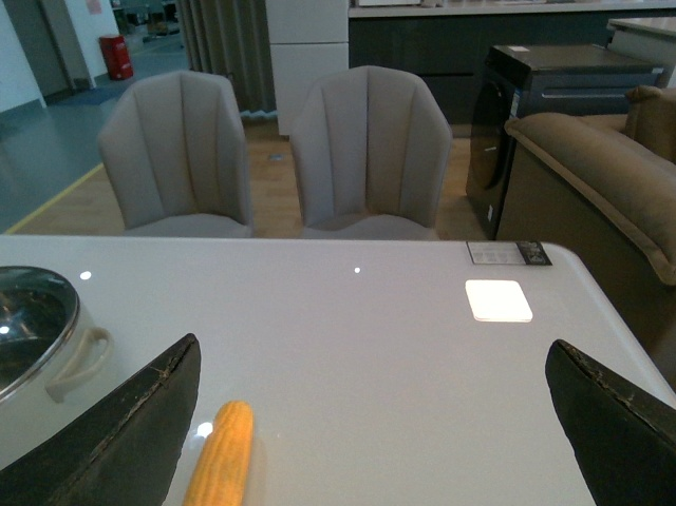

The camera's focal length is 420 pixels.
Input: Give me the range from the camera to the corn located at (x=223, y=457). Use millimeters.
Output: 376
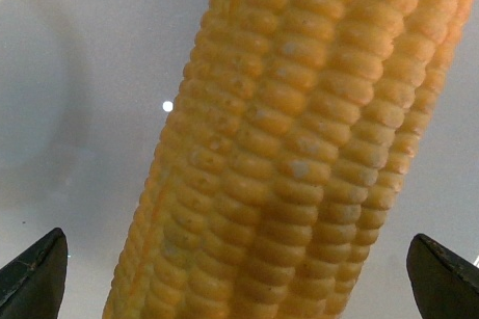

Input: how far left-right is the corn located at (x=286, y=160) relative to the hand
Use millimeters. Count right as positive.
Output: +5
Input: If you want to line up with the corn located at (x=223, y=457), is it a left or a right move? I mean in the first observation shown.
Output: left
